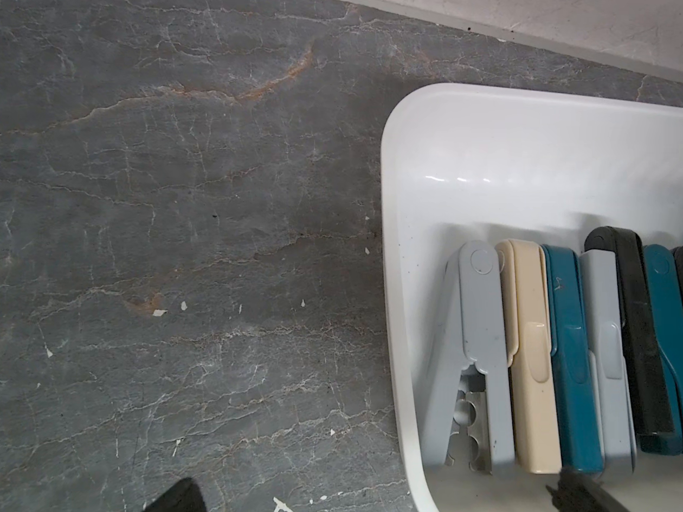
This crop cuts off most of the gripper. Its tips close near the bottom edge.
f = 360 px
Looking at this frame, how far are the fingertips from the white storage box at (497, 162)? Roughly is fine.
10 in
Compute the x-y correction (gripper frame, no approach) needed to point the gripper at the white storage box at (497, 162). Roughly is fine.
right: 3 in; up: 2 in
